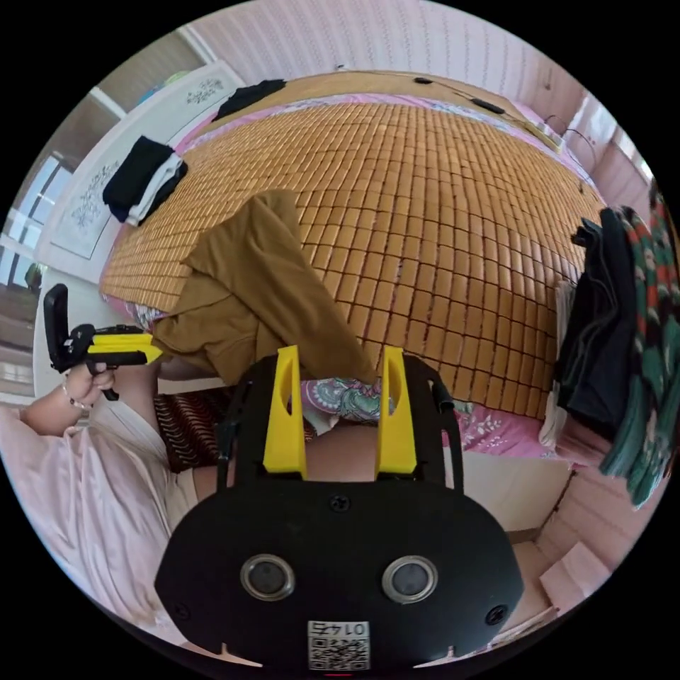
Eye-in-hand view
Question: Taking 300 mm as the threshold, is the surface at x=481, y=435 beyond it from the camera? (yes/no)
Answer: No.

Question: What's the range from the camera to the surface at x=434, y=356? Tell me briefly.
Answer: Maybe 198 mm.

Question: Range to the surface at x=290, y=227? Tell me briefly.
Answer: 244 mm, roughly.

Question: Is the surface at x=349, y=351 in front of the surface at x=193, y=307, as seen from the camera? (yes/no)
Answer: Yes.

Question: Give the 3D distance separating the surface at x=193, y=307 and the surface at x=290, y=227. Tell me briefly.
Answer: It comes to 187 mm.

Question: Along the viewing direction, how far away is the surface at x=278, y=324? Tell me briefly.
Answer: That's 227 mm.

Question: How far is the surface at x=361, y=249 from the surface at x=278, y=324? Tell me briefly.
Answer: Roughly 136 mm.

